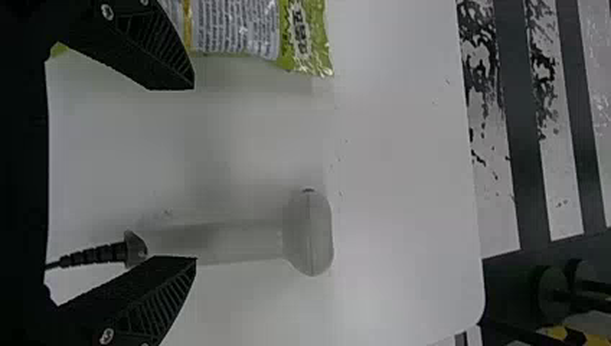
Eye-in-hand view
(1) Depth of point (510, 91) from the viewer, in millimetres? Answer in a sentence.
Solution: In camera coordinates, point (510, 91) has a depth of 1801 millimetres.
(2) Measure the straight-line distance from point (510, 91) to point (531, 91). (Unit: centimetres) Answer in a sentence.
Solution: The real-world distance between point (510, 91) and point (531, 91) is approximately 21.9 centimetres.
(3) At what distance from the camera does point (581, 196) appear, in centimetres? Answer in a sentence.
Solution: Point (581, 196) appears at a camera distance of 206.6 centimetres.
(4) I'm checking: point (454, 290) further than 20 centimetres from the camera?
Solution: yes
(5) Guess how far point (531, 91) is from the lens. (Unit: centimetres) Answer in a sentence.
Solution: Point (531, 91) is at a depth of 190.4 centimetres.
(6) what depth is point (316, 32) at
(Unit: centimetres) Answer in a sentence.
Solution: Point (316, 32) sits 29.9 centimetres from the camera.
